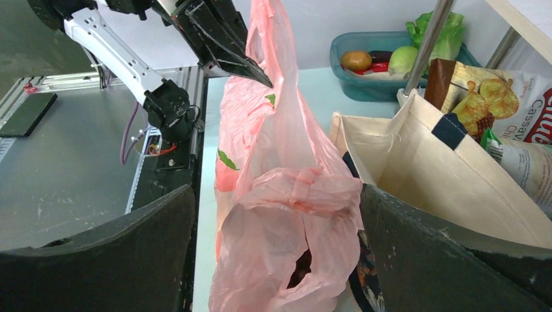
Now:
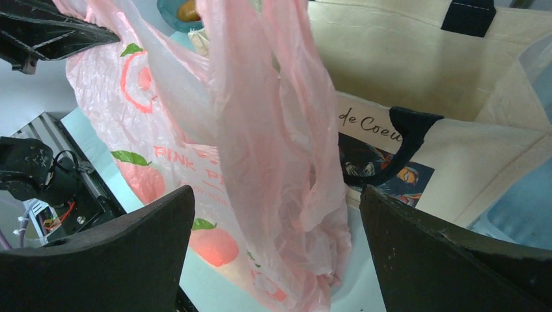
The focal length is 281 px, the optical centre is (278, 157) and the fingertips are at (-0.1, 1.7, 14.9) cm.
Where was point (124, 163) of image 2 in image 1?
[221, 161]
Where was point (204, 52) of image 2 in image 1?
[335, 135]
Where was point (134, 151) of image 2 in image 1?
[230, 159]
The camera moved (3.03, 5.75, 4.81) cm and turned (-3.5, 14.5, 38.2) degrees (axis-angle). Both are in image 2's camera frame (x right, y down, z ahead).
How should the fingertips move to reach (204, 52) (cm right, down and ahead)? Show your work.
Same point in image 1: (335, 135)
Lens distortion: small
With the camera's turn undone = (335, 135) rotated by (3.5, -14.5, -38.2) degrees = (237, 111)
Shift in y = 111 - 52 = 59 px
Pixels from centre = 111 - 157 = -46 px
Depth = (focal length * move down - pixels from centre * move ahead) / shift = (281 * 5.75 - (-46) * 4.81) / 59 = (1615.75 - (-221.26)) / 59 = 1837.01 / 59 = 31.1 cm
Right of the camera = (x - centre x) * depth / focal length = (204 - 278) * 31.1 / 281 = -8.2 cm
Down from the camera = (y - centre y) * depth / focal length = (52 - 157) * 31.1 / 281 = -11.6 cm
From the fingertips = (right, down, depth) - fingertips = (-8.2, -11.6, 31.1) - (-0.1, 1.7, 14.9) = (-8.1, -13.3, 16.2) cm
Between the fingers? no
